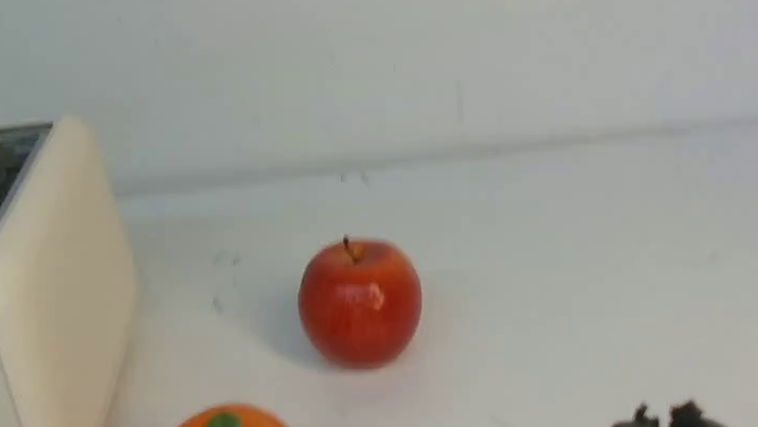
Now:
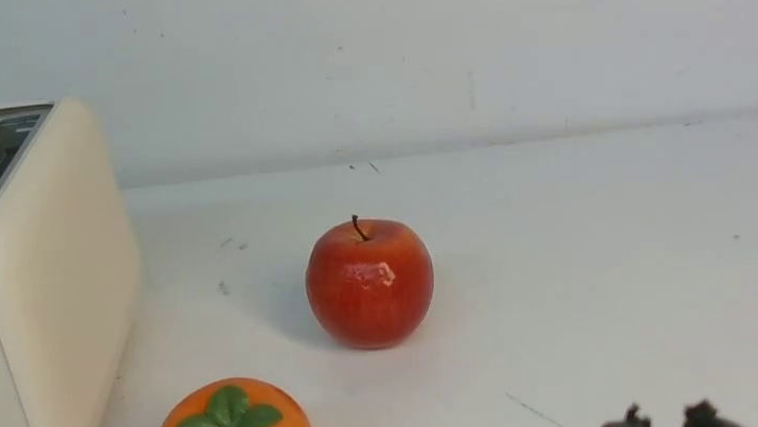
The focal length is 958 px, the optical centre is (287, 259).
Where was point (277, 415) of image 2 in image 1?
out of view
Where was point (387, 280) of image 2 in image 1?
[377, 302]
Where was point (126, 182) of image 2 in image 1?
[120, 194]
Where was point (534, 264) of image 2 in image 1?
[521, 282]
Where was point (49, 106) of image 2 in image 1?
[48, 126]
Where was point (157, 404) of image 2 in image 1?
[153, 424]
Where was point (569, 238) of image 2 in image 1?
[556, 255]
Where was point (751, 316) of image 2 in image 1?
[732, 337]
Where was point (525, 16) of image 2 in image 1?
[514, 32]
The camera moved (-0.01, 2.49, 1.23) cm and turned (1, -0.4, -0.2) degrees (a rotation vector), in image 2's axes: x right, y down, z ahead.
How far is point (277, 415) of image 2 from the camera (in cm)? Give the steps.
In image 1: out of view, so can't triangulate
Depth ≈ 47.1 cm
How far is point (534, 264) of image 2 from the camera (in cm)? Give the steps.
In image 1: (521, 282)
Lens distortion: small
Without the rotation = (521, 282) rotated by (-1, 0.4, 0.2) degrees = (528, 300)
Parallax in y = 300 − 264 = 36 px
Pixels from centre = 300 − 259 = 41 px
Depth = (focal length × move down − pixels from centre × move ahead) ÷ parallax = (958 × 2.49 − 41 × 1.23) ÷ 36 = (2385.42 − 50.43) ÷ 36 = 2334.99 ÷ 36 = 64.9 cm
